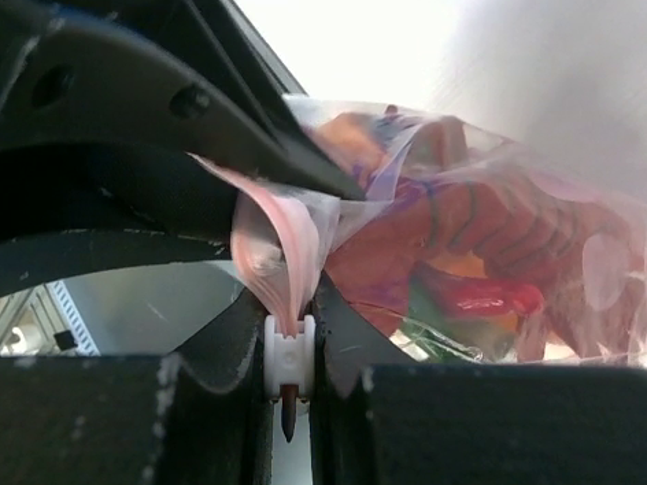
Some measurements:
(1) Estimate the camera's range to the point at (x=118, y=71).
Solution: 85 mm.
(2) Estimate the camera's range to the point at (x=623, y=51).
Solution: 360 mm.
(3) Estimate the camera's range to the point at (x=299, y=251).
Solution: 128 mm.
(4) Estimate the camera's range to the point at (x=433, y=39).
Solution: 427 mm.
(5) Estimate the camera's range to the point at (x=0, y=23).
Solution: 72 mm.
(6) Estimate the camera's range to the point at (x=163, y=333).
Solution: 668 mm.
